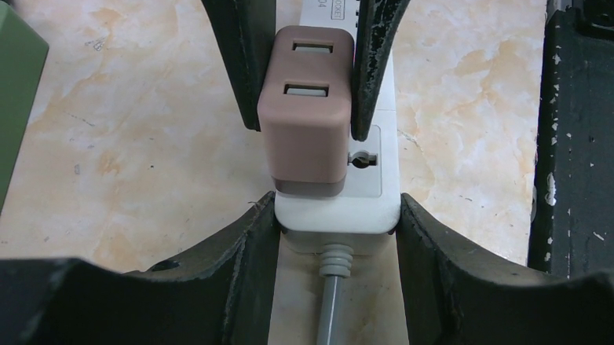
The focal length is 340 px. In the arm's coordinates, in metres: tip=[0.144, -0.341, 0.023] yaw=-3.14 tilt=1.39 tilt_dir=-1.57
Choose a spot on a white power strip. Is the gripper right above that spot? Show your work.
White power strip: at (352, 218)
Going straight down, the gripper lands at: (338, 200)
Gap right in the image ~ 0.006 m
Gap up in the image ~ -0.016 m
Image right, in the arm's axes = (cos(yaw), sin(yaw)) = (cos(-3.14), sin(-3.14)) = (-1.000, -0.002)
Image up, in the arm's axes = (-sin(yaw), cos(yaw)) = (0.002, -1.000)
Move = gap right * image right + gap up * image up = 0.006 * (-1.000, -0.002) + (-0.016) * (0.002, -1.000) = (-0.006, 0.016) m
Goal = tip + move = (0.144, -0.341) + (-0.006, 0.016) = (0.138, -0.325) m
Distance to move = sqrt((-0.006)**2 + 0.016**2) = 0.017 m
Lined up (within 0.02 m)? 0.017 < 0.02, so yes
